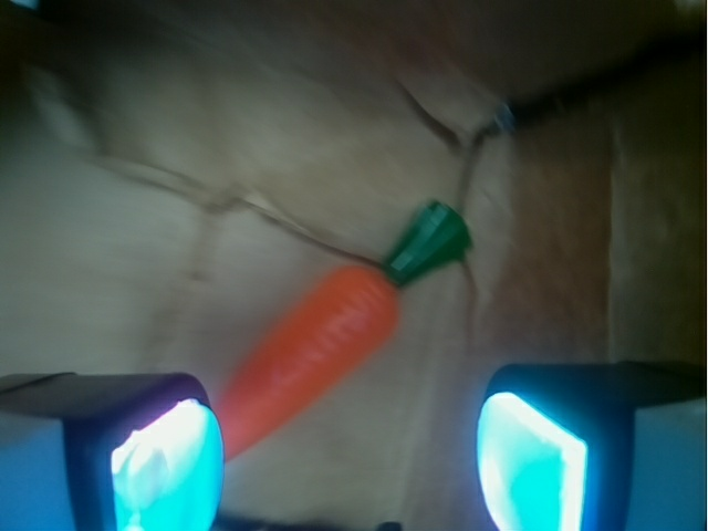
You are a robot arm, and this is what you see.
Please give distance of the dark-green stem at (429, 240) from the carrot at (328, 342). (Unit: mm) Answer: It comes to 50 mm.
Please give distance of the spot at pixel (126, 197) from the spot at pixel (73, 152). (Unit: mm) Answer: Close to 23 mm.
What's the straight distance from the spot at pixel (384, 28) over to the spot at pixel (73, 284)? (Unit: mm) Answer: They're about 129 mm apart.
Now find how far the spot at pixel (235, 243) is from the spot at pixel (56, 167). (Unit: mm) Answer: Best guess: 63 mm.
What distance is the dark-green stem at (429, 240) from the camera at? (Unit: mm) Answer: It's 128 mm away.
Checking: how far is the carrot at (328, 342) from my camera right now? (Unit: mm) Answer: It's 121 mm away.
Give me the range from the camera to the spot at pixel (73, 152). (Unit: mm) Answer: Maybe 114 mm.
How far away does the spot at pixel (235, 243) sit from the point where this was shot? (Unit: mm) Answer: It's about 127 mm away.
